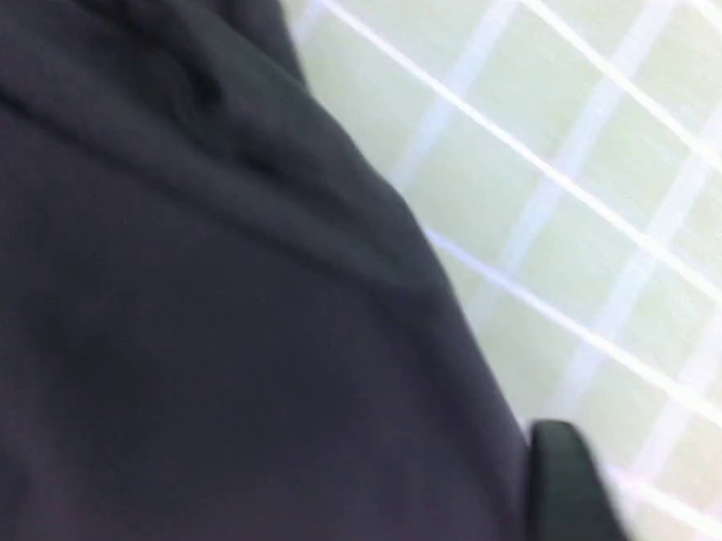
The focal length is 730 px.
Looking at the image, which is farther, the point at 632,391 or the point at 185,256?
the point at 632,391

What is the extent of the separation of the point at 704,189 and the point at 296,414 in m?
0.177

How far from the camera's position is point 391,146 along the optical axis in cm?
22.8

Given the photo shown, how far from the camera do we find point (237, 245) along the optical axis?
0.688 ft

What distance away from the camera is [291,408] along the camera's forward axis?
0.216m

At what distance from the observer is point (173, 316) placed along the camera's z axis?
20.7 cm

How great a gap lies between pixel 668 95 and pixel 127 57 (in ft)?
0.607

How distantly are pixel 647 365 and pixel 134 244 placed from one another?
7.45 inches

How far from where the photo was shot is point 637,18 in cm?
25.5

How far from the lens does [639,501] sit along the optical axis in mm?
281

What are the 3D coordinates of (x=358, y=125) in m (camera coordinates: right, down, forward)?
(-0.001, -0.044, 0.224)

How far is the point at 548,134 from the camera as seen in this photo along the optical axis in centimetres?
24.8

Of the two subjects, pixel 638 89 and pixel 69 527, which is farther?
pixel 638 89

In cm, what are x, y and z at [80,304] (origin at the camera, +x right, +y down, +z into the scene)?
(-7.4, 0.9, 20.0)

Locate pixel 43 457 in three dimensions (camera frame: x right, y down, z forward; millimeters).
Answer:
(-84, 50, 201)

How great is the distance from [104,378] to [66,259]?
3.4 centimetres

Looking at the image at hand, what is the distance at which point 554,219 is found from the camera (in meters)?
0.253

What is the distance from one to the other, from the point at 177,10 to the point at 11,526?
0.468ft

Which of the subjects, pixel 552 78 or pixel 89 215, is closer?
pixel 89 215

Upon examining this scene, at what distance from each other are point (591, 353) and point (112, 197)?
0.561ft

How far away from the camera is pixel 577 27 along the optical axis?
0.247 m
